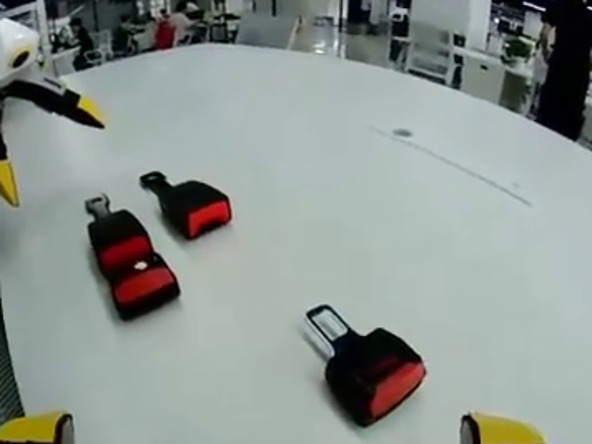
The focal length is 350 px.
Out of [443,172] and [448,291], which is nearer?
[448,291]

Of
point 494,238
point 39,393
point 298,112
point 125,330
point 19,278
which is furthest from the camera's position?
point 298,112

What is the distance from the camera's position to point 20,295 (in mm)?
251

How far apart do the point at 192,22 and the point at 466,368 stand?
519.2cm

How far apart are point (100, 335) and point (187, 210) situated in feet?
0.465

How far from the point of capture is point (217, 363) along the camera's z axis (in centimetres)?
22.0

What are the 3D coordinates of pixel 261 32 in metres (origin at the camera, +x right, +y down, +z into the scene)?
(-0.139, -0.947, 1.568)

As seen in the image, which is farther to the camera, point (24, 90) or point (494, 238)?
point (494, 238)

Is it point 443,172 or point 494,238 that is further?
point 443,172

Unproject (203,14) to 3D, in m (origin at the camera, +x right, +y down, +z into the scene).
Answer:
(-1.259, -3.196, 4.546)

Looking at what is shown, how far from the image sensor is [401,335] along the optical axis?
0.825 feet

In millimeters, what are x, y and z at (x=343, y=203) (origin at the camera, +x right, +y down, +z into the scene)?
(56, -22, 412)

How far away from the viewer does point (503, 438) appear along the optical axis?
2.94 inches

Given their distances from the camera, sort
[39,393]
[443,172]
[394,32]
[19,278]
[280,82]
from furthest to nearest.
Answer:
1. [394,32]
2. [280,82]
3. [443,172]
4. [19,278]
5. [39,393]

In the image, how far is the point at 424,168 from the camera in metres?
0.527

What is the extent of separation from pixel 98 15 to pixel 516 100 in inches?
214.02

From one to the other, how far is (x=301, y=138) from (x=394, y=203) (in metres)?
0.226

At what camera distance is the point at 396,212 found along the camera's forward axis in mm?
405

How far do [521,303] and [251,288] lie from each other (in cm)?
26.0

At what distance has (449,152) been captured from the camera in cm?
61.4

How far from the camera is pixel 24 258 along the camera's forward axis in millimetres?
295

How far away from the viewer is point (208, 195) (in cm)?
34.4

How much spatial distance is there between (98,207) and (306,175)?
26.6 cm
